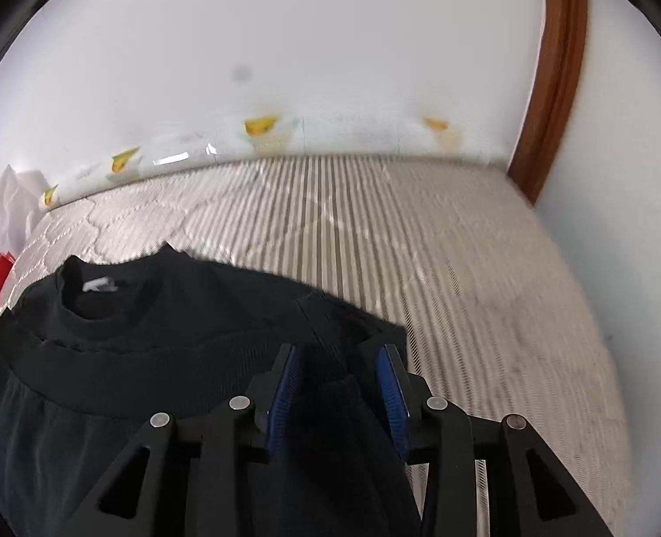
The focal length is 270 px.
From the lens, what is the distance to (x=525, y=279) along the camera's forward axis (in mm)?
200

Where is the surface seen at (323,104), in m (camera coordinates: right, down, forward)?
(-0.012, -0.226, 0.324)

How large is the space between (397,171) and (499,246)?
0.15 metres

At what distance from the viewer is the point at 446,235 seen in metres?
0.23

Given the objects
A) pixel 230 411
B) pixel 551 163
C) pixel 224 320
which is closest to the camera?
pixel 230 411

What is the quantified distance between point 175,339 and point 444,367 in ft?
0.59

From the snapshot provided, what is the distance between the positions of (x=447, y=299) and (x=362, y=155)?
0.725 feet

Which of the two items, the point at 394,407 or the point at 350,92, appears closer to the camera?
the point at 394,407

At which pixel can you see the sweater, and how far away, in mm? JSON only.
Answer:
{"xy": [166, 335], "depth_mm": 160}

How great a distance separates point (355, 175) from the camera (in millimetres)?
299

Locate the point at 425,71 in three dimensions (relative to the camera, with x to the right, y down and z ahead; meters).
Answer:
(0.126, -0.271, 0.283)

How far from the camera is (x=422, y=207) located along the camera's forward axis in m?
0.26

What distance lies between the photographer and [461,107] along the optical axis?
315 mm

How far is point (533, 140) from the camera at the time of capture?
0.31 meters

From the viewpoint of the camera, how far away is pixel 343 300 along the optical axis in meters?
0.19

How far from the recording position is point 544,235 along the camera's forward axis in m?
0.24

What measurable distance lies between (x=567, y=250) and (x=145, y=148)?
2.211 ft

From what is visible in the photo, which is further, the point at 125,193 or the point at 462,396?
the point at 125,193
